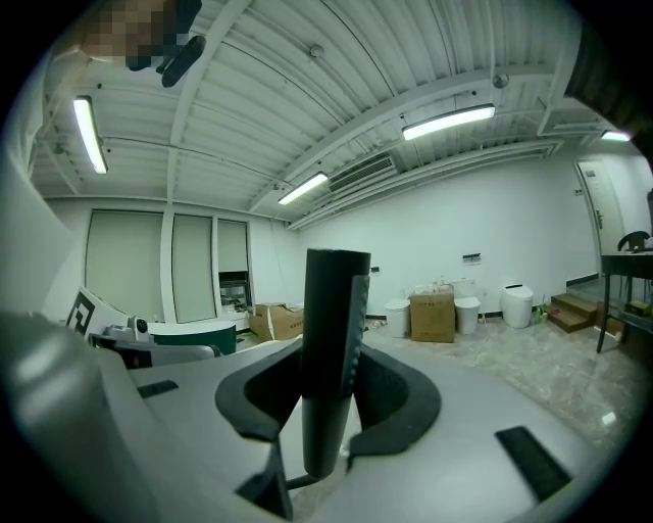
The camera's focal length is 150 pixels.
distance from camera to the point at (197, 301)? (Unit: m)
Around 2.42 m.
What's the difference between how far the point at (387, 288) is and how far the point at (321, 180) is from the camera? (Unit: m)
Around 0.66 m.
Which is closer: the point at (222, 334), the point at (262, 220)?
The point at (222, 334).
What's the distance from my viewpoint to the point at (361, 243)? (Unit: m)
Around 3.28 m.
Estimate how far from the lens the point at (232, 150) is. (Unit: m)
Around 1.69 m.
